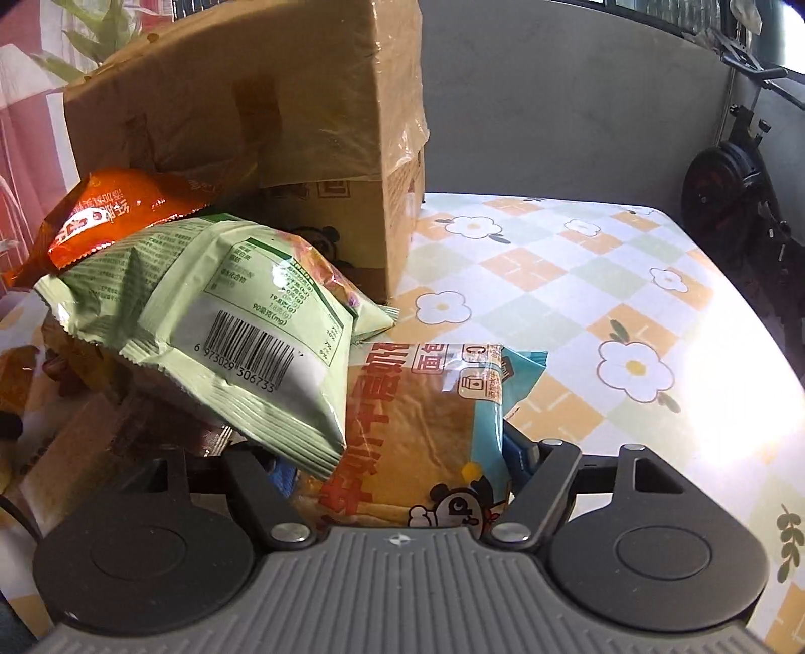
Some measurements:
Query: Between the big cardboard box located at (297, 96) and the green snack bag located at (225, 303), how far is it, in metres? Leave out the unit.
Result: 0.141
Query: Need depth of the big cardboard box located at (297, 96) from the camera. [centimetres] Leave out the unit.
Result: 17.3
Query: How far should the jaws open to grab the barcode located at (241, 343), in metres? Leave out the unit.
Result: 0.013
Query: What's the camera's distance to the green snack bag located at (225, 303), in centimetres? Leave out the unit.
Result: 10.2
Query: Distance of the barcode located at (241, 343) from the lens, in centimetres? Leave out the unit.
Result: 10.0
